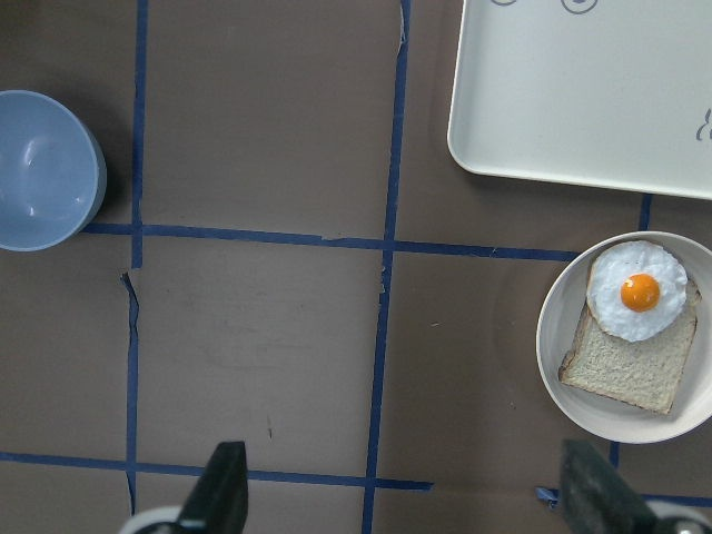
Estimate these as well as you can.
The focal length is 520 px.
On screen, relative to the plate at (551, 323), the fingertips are lower.
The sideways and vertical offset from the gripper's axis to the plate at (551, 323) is 16.5cm to the right and 3.0cm down.
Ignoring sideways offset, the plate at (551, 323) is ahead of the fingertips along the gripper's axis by 32.3cm.
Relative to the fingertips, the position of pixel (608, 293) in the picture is higher.
